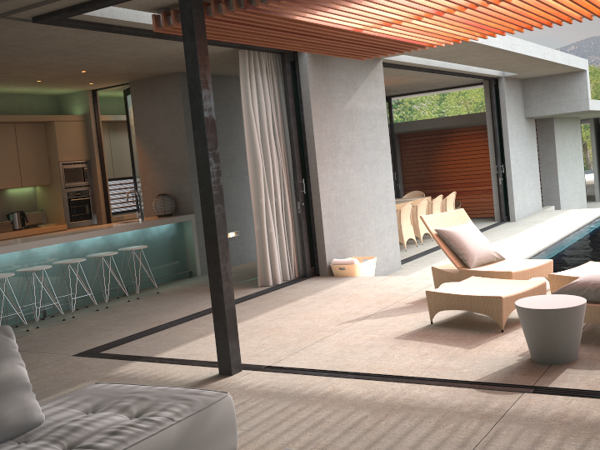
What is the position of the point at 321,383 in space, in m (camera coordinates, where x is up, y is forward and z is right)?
(-1.07, 4.99, 0.14)

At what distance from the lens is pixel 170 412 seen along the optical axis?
3446 millimetres

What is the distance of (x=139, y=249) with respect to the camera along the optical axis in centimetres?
1003

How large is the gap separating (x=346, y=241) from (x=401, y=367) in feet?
16.0

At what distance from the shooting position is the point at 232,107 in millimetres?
11538

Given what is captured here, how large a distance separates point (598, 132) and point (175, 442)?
26283 millimetres

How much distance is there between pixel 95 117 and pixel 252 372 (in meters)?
7.46

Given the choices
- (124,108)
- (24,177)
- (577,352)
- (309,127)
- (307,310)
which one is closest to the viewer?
(577,352)

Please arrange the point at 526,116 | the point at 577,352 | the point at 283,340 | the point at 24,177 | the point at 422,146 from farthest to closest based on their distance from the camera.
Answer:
the point at 422,146 > the point at 526,116 > the point at 24,177 > the point at 283,340 > the point at 577,352

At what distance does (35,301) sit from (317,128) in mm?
3996

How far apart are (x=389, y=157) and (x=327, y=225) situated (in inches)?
85.0

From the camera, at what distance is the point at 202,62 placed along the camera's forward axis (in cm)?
524

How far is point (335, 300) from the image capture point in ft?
26.1

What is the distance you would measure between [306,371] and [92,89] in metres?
7.78

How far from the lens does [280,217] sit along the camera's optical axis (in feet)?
30.7

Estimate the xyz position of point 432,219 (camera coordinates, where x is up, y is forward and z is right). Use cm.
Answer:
(6, 779, 141)

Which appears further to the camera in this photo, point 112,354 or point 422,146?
point 422,146

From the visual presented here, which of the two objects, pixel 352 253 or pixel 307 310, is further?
pixel 352 253

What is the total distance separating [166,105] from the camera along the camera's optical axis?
1076 centimetres

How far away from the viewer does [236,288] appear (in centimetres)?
927

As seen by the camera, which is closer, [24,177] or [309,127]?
[309,127]

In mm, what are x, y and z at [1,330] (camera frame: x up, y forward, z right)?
(-491, 3508, -1395)

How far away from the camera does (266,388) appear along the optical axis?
5.01m
